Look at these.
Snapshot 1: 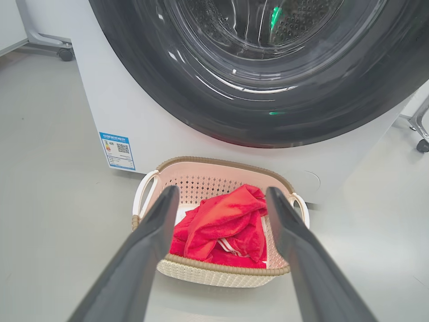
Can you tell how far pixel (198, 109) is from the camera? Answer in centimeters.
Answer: 35.9cm
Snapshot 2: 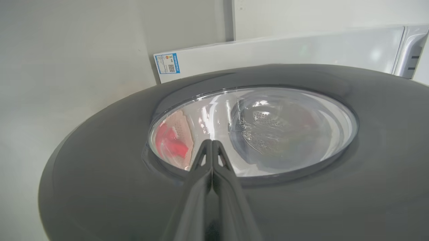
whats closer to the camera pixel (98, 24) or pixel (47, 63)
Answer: pixel (47, 63)
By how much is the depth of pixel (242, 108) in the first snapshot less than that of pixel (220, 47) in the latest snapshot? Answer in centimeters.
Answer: 9.0cm
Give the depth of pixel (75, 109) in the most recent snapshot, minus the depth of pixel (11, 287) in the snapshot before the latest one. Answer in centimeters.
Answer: 6.6cm
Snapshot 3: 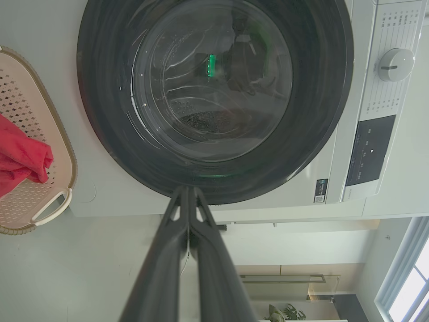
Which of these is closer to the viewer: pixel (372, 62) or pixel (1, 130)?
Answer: pixel (1, 130)
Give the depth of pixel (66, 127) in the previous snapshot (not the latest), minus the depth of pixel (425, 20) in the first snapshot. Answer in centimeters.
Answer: 15.2cm
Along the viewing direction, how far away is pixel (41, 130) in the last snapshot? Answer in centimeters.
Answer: 39.2cm
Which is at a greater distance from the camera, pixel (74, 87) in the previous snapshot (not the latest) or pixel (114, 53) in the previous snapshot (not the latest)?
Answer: pixel (114, 53) in the previous snapshot (not the latest)
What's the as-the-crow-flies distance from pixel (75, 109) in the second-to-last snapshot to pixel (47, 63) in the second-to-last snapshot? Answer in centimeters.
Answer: 11.1cm
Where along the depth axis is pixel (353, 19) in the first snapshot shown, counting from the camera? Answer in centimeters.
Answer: 28.4cm
